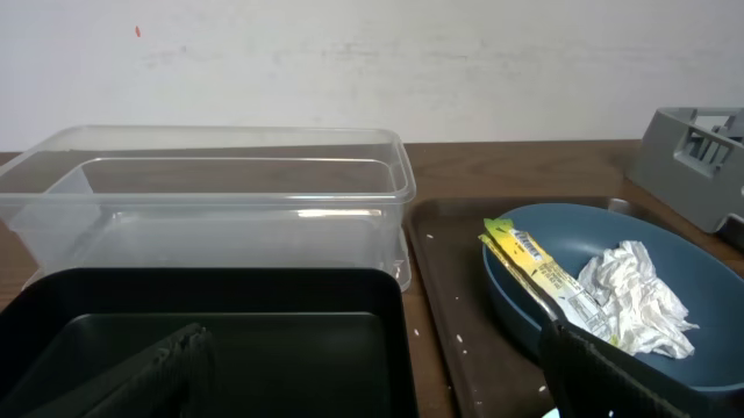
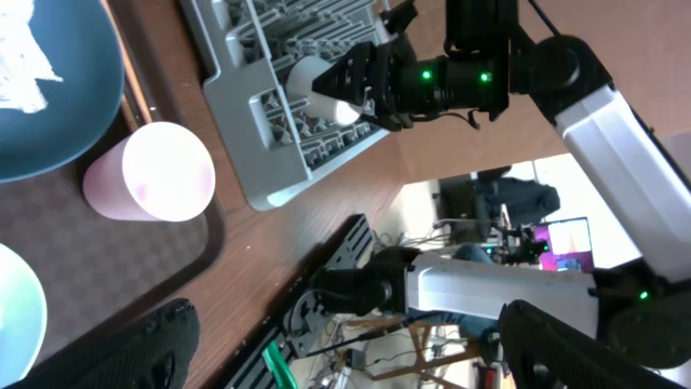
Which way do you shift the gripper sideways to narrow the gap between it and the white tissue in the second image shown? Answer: left
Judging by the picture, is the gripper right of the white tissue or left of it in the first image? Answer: left
